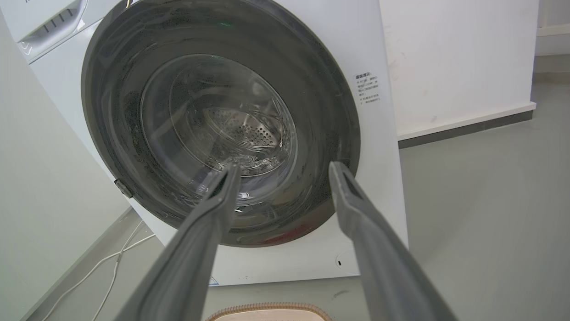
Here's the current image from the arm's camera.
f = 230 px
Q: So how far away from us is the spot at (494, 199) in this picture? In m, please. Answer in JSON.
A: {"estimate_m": 0.648}
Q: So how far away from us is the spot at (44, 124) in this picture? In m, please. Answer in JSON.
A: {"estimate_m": 1.007}
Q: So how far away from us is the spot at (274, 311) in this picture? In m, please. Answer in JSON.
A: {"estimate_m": 0.466}
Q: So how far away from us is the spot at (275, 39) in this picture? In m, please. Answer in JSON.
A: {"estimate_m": 0.298}
